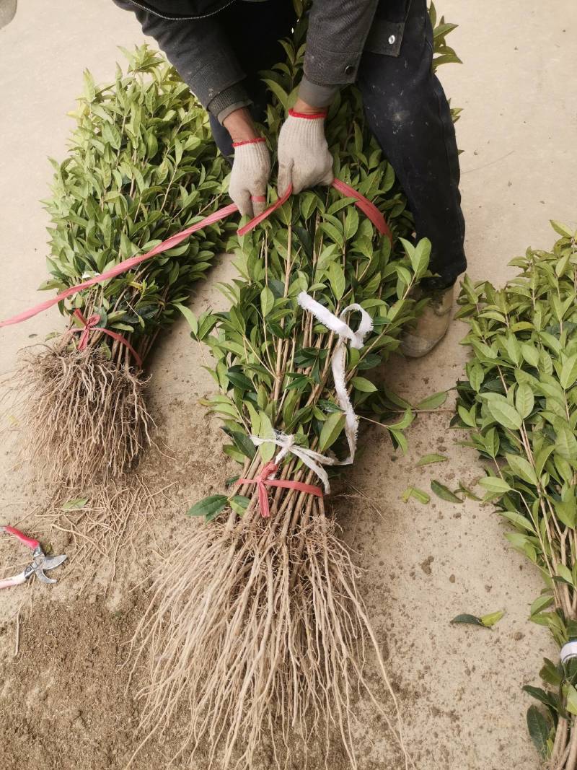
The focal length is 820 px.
need width of the white cotton glove at (303, 152)
Measure in meters.
Answer: 0.11 metres
Need the farther of the red ribbon tie at (275, 482) and the muddy boot at (428, 323) from the camera.
Answer: the muddy boot
What's the camera depth reading for the bare-root seedling bundle at (285, 431), in meters?
Answer: 1.62 metres
The bare-root seedling bundle at (285, 431): how long, in meters?
Answer: 1.36 metres
Let me know the depth of the white cotton glove at (303, 152). Measure in meters.
Answer: 1.70 metres
